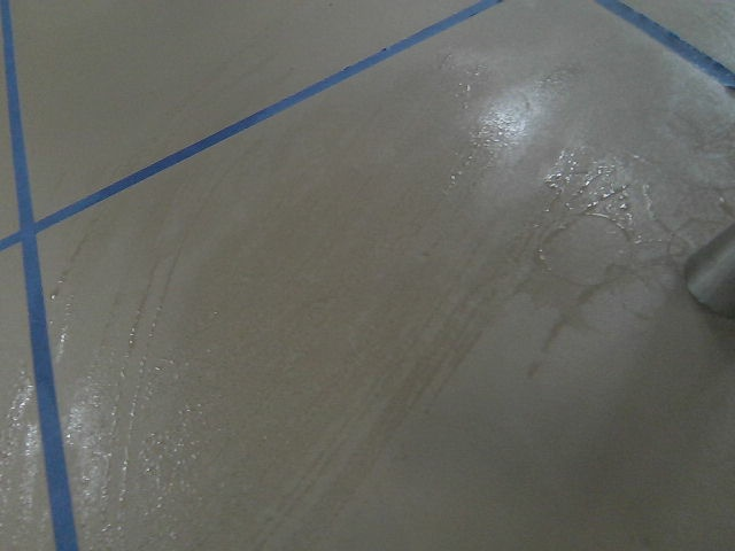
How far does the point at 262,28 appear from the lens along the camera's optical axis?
0.410m

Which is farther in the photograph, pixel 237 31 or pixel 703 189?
pixel 237 31

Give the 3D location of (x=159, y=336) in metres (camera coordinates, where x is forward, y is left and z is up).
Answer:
(0.281, 0.110, -0.031)

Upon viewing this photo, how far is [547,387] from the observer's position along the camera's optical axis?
0.225 m

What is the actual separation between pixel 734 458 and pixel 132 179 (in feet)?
1.161

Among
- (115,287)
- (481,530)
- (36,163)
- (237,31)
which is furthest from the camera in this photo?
(237,31)

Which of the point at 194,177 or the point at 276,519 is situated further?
the point at 194,177

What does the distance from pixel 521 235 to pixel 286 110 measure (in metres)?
0.181

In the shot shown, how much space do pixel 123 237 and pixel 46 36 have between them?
0.284 meters

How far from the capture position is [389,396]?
238mm

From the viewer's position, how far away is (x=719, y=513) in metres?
0.190

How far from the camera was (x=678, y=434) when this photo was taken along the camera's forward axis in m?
0.206

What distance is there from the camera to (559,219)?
266mm

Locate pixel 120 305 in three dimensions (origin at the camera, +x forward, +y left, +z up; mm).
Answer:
(297, 138, -15)

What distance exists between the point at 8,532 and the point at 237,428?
0.376ft

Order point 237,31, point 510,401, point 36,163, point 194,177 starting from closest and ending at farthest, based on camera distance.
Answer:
point 510,401 → point 194,177 → point 36,163 → point 237,31

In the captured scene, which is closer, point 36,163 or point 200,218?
point 200,218

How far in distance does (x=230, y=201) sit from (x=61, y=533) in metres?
0.189

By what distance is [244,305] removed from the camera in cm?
28.0

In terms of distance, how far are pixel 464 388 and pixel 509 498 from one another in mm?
47

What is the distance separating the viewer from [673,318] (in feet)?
0.751

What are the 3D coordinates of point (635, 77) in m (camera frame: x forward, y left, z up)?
(0.304, -0.153, 0.115)

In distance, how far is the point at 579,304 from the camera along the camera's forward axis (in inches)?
9.50
